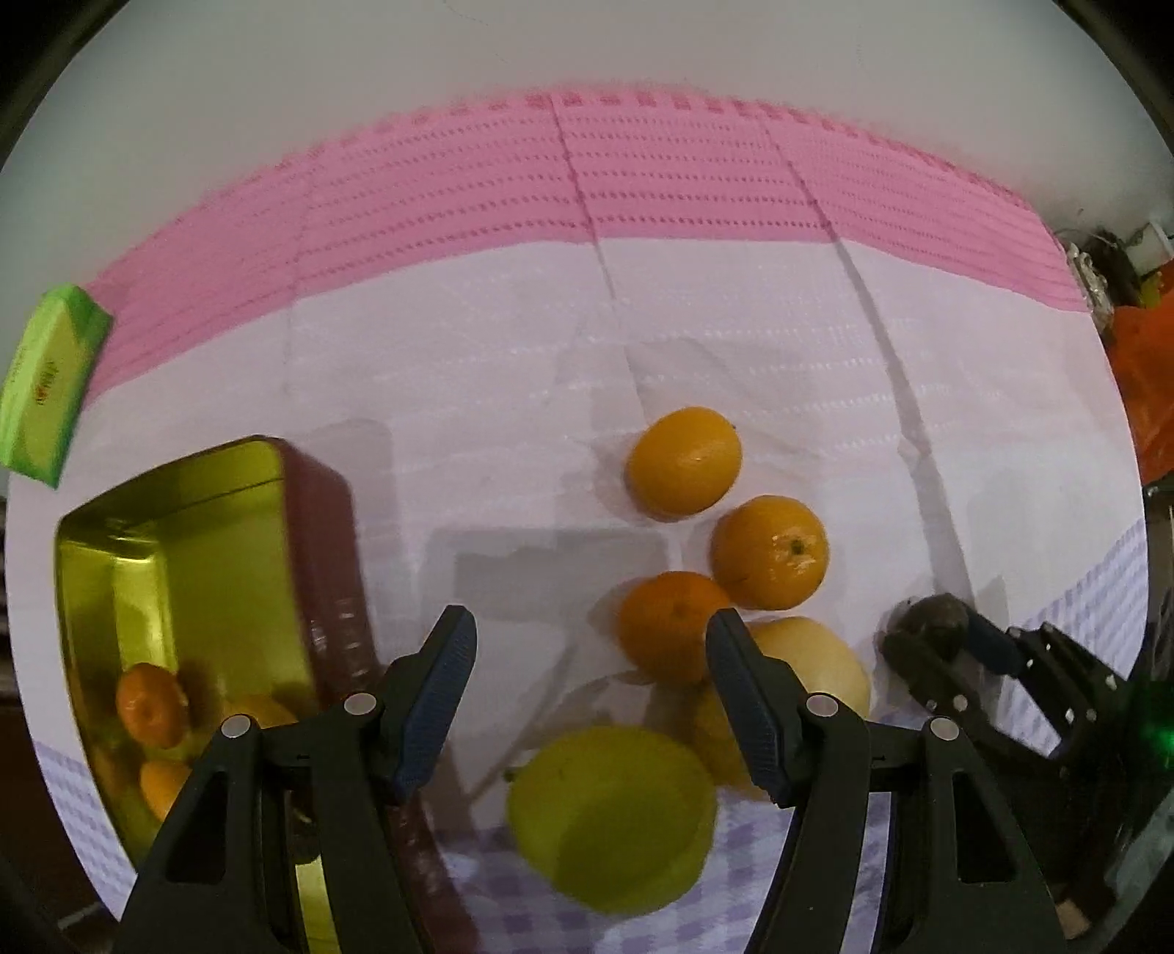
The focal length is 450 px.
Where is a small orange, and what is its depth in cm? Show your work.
Location: (672, 624)
Opposite edges: (649, 679), (686, 571)
Size in the image = √((686 − 649)² + (679 − 571)²) = 114 px
Real size ≈ 3.8 cm
Distance from the camera = focal length × real size ÷ size in the image = 450 × 3.8 ÷ 114 = 15.0 cm
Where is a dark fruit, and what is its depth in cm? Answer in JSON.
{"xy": [932, 624], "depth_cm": 14.4}
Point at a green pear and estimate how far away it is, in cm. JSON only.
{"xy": [613, 815], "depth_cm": 9.9}
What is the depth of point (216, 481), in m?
0.112
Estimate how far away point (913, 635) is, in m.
0.148
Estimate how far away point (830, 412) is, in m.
0.184
